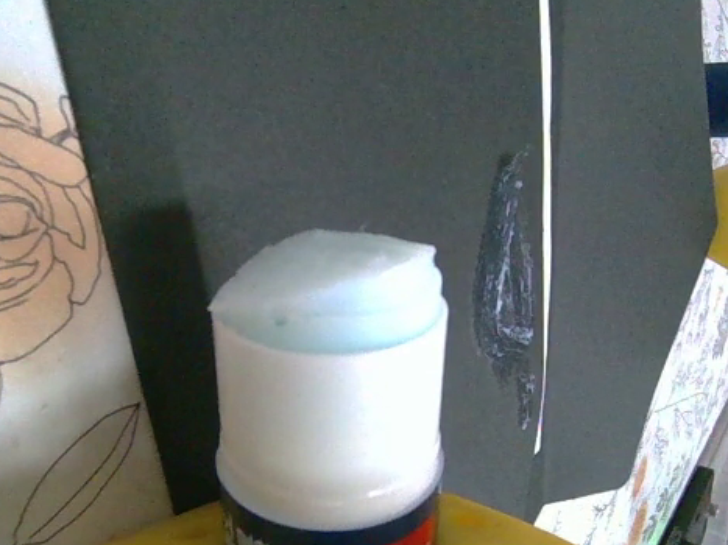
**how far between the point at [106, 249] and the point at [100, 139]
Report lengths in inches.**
Around 0.5in.

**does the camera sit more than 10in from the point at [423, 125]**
no

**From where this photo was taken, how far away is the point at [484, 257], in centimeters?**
The point at [484, 257] sits about 13.2cm away.

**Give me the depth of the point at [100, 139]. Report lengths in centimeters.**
6.7cm.

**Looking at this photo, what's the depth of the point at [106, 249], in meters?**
Somewhere near 0.070m.

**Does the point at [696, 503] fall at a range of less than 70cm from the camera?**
yes

